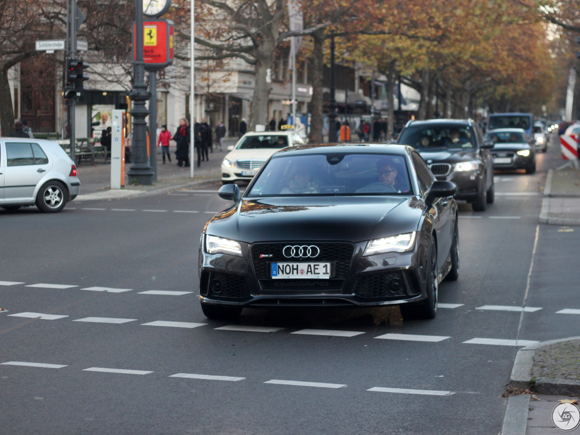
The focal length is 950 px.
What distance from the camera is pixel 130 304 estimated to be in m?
8.86

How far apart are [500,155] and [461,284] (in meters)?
22.7

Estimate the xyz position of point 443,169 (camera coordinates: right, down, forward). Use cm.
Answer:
(289, -91, 1791)

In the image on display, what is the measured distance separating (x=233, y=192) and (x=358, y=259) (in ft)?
6.30

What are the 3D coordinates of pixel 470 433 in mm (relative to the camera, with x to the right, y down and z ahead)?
(923, 1105, 4857)

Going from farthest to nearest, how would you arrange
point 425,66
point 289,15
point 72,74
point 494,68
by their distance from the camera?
point 494,68, point 425,66, point 289,15, point 72,74

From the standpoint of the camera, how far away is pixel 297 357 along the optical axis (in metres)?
6.64

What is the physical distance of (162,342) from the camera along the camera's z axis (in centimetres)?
718

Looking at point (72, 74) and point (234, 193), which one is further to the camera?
point (72, 74)

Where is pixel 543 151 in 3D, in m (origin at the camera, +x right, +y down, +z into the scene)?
(14.75, -3.86, 55.25)

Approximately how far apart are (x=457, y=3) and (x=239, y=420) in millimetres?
35888

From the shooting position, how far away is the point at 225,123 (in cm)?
6805

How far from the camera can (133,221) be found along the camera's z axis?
17.0 metres

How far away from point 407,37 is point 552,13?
47.7ft

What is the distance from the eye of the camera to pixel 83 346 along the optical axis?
23.1 ft

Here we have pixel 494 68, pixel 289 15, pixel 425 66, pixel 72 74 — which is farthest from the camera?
pixel 494 68

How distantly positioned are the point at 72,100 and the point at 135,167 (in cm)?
246

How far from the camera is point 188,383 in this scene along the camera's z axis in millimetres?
5921

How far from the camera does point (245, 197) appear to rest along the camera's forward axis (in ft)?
28.1

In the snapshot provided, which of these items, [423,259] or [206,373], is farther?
[423,259]

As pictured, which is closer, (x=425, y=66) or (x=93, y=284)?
(x=93, y=284)

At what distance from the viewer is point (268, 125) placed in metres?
59.7

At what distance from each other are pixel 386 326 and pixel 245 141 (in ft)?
67.6
